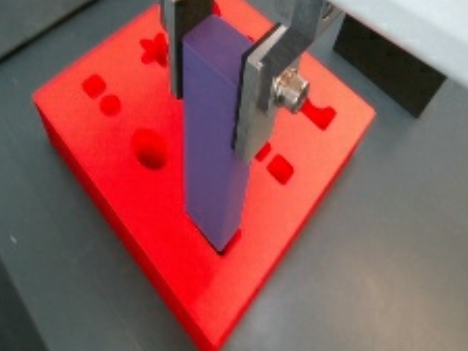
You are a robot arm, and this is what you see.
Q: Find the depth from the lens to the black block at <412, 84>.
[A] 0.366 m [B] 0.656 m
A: A
